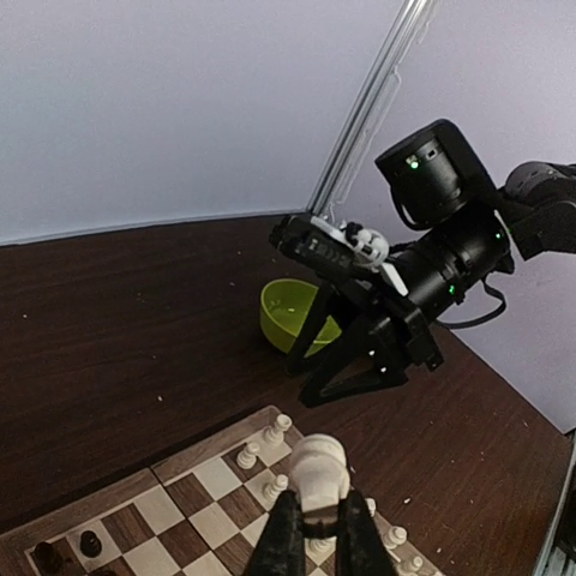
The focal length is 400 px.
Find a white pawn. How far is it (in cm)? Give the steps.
Position in the image: (283, 423)
Edge pixels: (266, 443), (289, 418)
Size in the image = √((289 - 266)² + (443 - 418)²) = 34 px
Physical size ≈ 3.1 cm
Depth = focal length · physical size / size in the image = 400 · 3.1 / 34 = 36.5 cm
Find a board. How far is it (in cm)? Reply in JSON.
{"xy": [190, 515], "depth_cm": 26.6}
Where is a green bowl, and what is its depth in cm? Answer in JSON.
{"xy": [286, 297], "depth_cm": 52.3}
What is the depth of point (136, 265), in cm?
49.9
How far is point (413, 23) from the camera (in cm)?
67.3
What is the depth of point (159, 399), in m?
0.36
